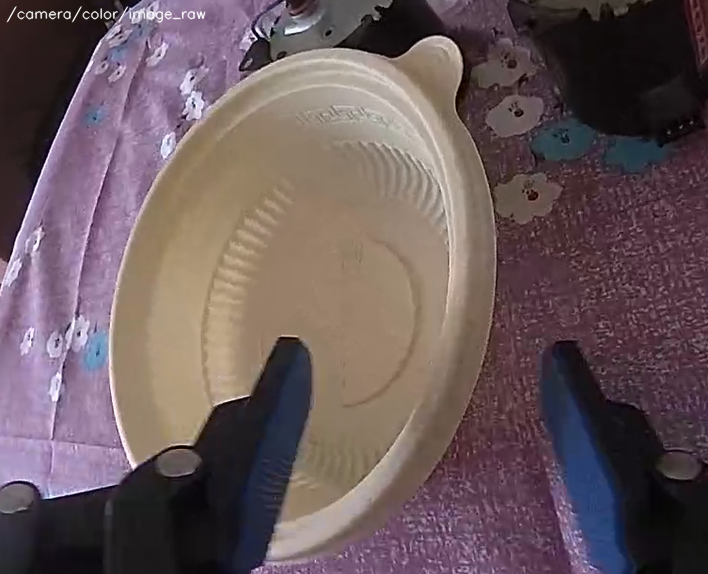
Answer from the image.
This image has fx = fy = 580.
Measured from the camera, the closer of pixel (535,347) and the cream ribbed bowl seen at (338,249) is pixel (535,347).
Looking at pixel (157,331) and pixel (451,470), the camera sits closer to pixel (451,470).
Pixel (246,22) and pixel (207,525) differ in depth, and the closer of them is pixel (207,525).
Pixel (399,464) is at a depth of 4.4 inches.
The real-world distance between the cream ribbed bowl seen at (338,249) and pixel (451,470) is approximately 3.3 inches.
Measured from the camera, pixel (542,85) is 7.2 inches away.
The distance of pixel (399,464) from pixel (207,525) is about 1.8 inches.
